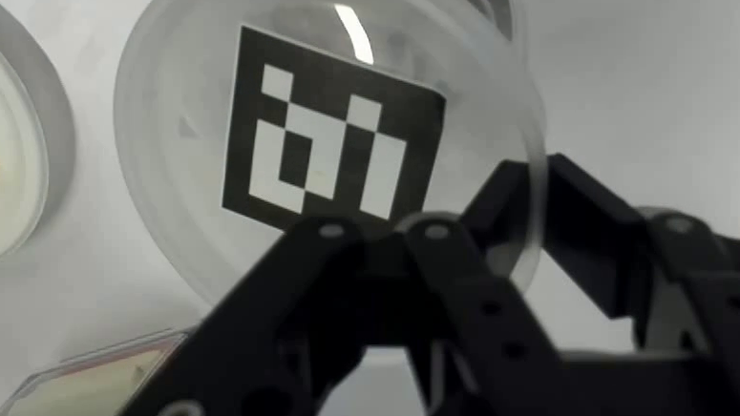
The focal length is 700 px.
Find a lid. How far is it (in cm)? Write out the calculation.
Position in the image: (327, 95)
Opposite edges: (115, 127), (540, 102)
Size in the image = sqrt((540 - 115)**2 + (127 - 102)**2) = 426 px
Actual size ~ 11.5 cm
Distance from the camera = focal length * actual size / size in the image = 700 * 11.5 / 426 = 18.9 cm
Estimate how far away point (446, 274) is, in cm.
11.1
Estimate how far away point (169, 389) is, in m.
0.089
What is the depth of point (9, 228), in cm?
33.6
